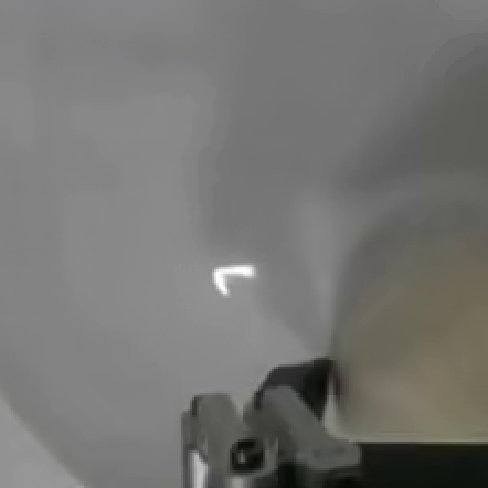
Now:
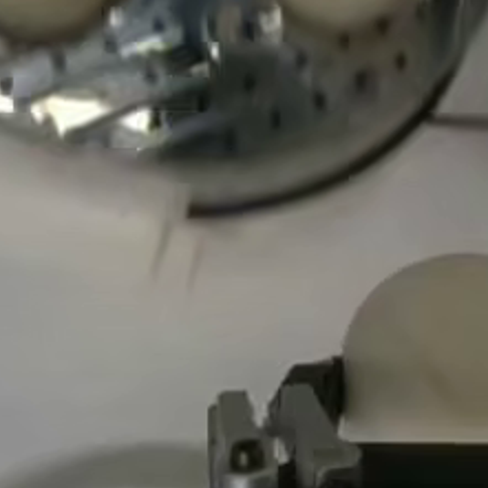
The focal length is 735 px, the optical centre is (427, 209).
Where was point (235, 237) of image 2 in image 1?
out of view
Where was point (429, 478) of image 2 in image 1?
on the gripper
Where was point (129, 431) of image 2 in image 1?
out of view
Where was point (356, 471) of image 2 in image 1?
on the gripper
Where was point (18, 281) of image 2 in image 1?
out of view
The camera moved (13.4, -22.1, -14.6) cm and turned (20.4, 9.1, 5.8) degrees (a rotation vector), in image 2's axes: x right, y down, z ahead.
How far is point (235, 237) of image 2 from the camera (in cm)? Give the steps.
Same point in image 1: out of view, so can't triangulate
Depth by eye ≈ 46.1 cm
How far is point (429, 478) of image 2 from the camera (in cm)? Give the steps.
Same point in image 1: it moves with the camera, so can't triangulate
Depth by eye ≈ 15.5 cm
